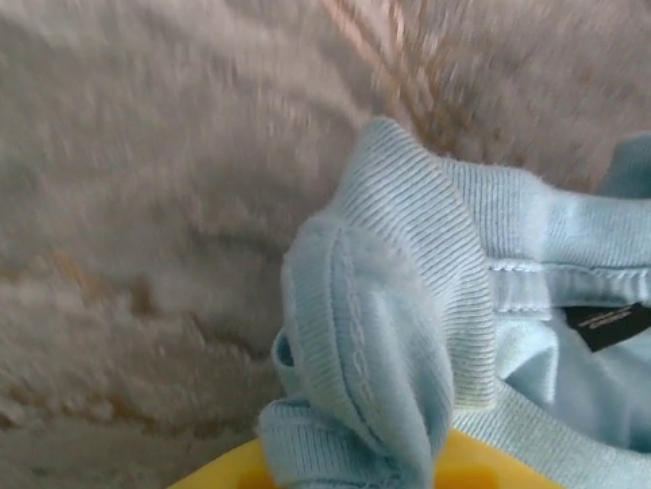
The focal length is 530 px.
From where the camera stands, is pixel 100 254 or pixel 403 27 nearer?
pixel 100 254

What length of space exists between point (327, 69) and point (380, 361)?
0.235ft

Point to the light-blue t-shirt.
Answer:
(486, 289)

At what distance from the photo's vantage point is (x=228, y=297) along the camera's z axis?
0.102 m

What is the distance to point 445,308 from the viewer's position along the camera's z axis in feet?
0.256

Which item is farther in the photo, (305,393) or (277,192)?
(277,192)

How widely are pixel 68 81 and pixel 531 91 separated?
0.411 feet

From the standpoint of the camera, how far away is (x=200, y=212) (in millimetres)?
99

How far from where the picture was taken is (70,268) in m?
0.087

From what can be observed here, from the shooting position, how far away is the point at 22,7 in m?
0.082

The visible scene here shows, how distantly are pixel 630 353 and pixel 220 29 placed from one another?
0.112m

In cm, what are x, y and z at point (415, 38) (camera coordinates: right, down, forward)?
(2.2, -5.0, 12.7)

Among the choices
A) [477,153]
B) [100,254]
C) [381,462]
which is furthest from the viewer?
[477,153]

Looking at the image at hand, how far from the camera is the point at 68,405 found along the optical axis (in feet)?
0.287

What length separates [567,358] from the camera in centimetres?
11.4

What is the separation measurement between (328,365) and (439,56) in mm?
96

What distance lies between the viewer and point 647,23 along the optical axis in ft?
0.642

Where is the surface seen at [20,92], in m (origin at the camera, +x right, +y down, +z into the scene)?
(-0.046, -0.023, 0.082)
